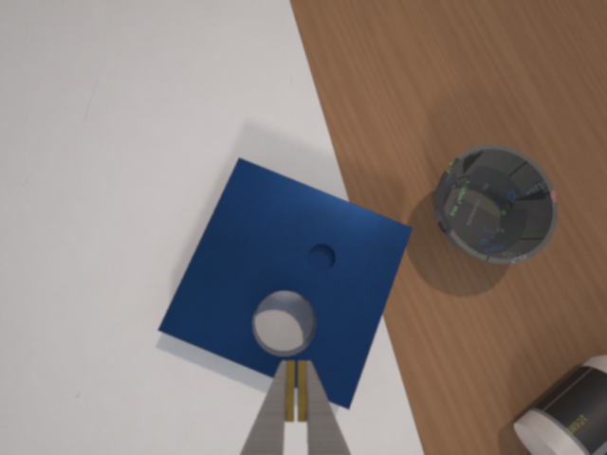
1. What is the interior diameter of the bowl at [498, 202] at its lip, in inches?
3.4
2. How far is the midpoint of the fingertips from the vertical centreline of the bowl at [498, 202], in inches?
7.2
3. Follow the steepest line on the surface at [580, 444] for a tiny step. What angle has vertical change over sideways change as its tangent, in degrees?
15
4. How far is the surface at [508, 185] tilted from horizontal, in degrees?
65
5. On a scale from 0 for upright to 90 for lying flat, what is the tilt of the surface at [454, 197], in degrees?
90
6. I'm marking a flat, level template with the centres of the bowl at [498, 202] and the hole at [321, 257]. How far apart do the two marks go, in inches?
5.4
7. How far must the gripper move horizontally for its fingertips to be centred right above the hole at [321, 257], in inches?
2.2
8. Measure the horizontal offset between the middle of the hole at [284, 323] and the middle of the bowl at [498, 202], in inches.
7.2
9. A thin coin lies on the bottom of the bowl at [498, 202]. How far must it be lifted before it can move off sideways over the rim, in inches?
1.6
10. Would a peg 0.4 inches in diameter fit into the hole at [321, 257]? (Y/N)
Y.
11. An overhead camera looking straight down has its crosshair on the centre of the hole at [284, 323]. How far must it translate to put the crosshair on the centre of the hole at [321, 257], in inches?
2.2
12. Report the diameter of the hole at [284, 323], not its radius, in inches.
1.8
